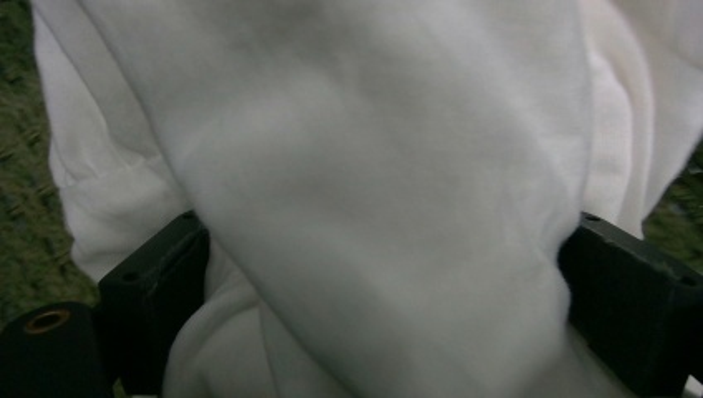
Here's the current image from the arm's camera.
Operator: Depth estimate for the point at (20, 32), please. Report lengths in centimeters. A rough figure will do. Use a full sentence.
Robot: Along the camera's viewing axis, the point at (20, 32) is 16 cm out.
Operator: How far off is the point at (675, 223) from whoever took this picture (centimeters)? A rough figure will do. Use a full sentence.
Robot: From where the picture was taken, the point at (675, 223) is about 14 cm away.
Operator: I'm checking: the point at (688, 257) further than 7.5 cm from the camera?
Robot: Yes.
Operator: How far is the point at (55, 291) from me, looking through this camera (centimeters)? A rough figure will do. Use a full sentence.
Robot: The z-distance from the camera to the point at (55, 291) is 15 cm.
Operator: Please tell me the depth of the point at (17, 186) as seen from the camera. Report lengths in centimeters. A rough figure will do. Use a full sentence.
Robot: Along the camera's viewing axis, the point at (17, 186) is 15 cm out.
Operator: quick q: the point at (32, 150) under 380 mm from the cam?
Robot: Yes.
